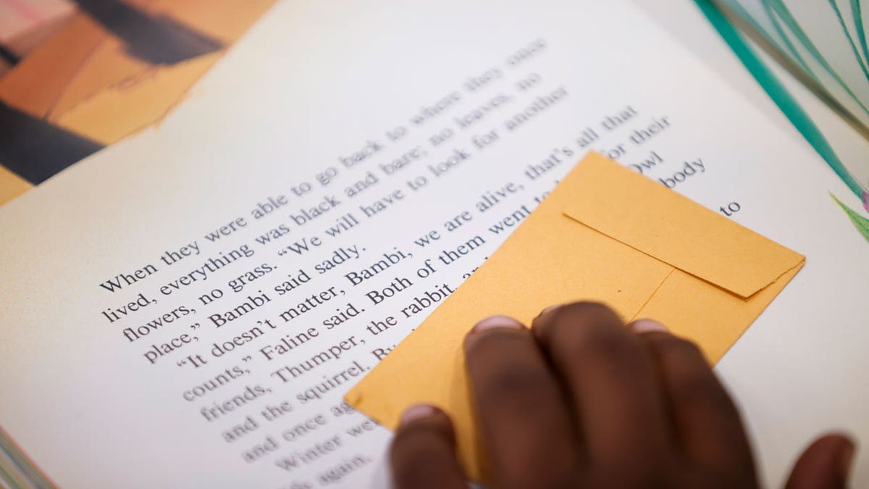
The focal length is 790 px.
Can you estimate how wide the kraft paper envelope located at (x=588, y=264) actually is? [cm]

~4.9cm.

